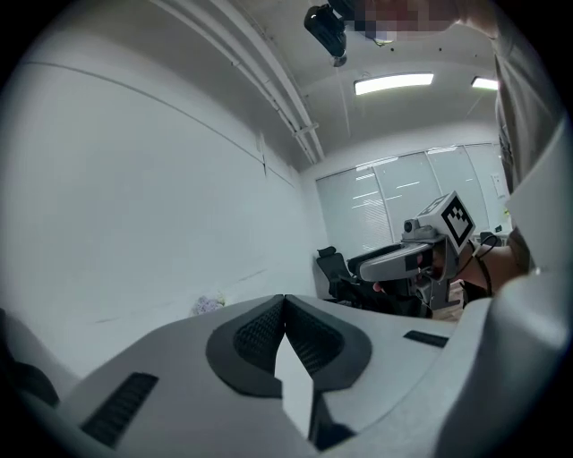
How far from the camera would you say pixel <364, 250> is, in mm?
approx. 1895 millimetres

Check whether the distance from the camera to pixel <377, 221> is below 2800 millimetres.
yes

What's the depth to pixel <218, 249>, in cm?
approx. 67.4 centimetres

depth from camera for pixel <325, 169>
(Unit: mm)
approx. 2196 millimetres

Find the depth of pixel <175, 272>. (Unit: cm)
approx. 45.2 centimetres

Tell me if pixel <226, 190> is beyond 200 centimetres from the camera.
no

